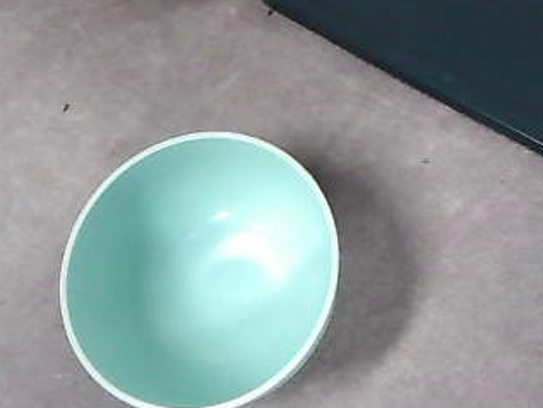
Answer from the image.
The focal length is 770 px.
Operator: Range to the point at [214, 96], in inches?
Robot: The point at [214, 96] sits 16 in from the camera.
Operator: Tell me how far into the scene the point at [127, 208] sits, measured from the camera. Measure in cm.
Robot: Relative to the camera, the point at [127, 208] sits at a depth of 35 cm.
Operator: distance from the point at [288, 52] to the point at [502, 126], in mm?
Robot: The estimated distance from the point at [502, 126] to the point at [288, 52] is 114 mm.
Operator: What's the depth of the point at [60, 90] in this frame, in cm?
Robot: The distance between the lens and the point at [60, 90] is 43 cm.
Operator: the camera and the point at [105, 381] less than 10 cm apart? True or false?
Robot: false
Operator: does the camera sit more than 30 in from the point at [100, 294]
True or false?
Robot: false
